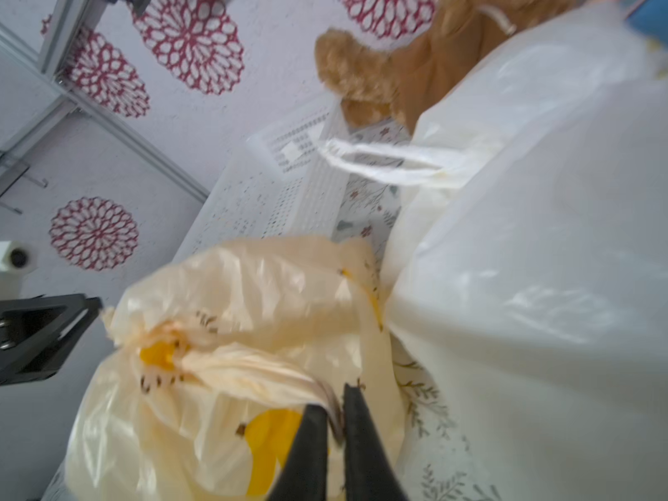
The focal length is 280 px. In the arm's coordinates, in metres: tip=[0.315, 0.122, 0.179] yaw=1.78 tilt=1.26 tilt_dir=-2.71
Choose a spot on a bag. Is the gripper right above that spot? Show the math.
Bag: at (562, 303)
Where the gripper would land: (474, 462)
Offset right in the picture: about 0.074 m
Offset up in the picture: about 0.022 m
Picture right, in the arm's axes = (cos(yaw), sin(yaw)) = (cos(1.78), sin(1.78)) = (-0.208, 0.978)
Picture up, in the arm's axes = (-sin(yaw), cos(yaw)) = (-0.978, -0.208)
Move = offset right * picture right + offset up * picture up = 0.074 * (-0.208, 0.978) + 0.022 * (-0.978, -0.208) = (-0.037, 0.068) m
Target = tip + move = (0.315, 0.122) + (-0.037, 0.068) = (0.278, 0.190) m
Length of the move = sqrt((-0.037)^2 + 0.068^2) = 0.077 m
Lined up (within 0.02 m)? 0.077 >= 0.02, so no
